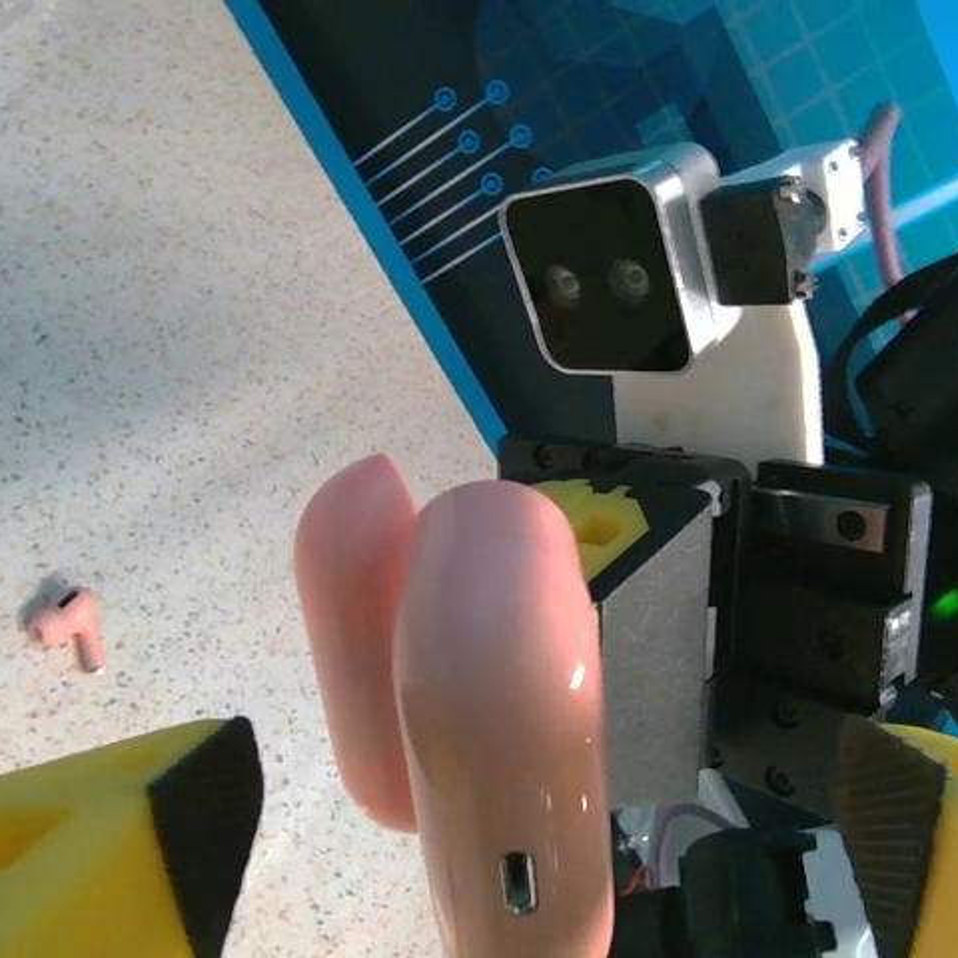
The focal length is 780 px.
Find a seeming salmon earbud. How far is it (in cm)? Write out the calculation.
Location: (68, 619)
Edge pixels: (52, 605), (104, 657)
Apparent size = sqrt((104 - 52)^2 + (657 - 605)^2) = 74 px
Actual size ≈ 2.7 cm
Distance from the camera = focal length * actual size / apparent size = 780 * 2.7 / 74 = 28.5 cm
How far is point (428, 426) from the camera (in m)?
0.563
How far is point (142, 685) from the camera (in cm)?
29.7
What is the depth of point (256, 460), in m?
0.400
